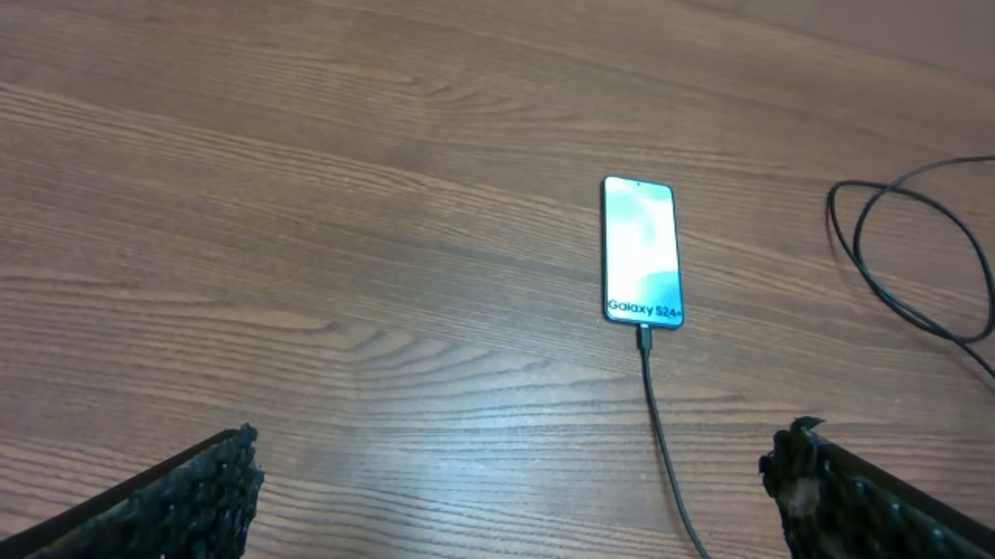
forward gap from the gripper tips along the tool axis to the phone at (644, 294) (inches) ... 13.5
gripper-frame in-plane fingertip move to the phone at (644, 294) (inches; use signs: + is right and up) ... [5.3, -5.7]
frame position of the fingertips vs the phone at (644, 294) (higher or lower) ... lower
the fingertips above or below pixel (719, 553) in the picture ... above
